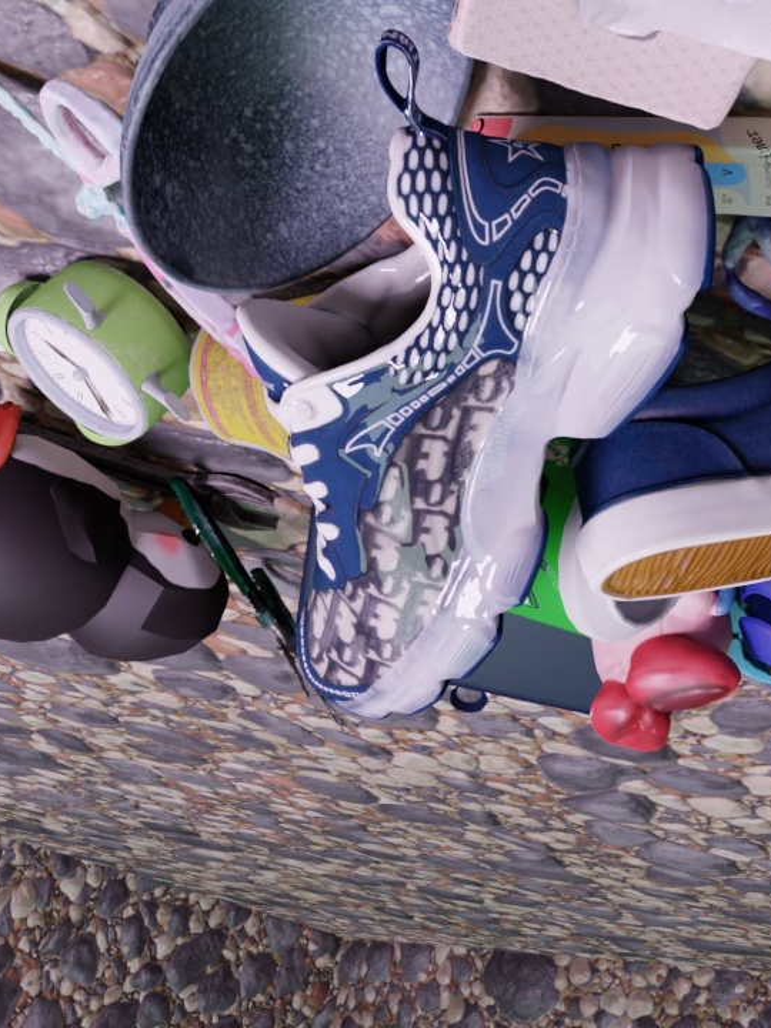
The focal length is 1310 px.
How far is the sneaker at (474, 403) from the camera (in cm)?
48.0
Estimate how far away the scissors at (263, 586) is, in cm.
85.7
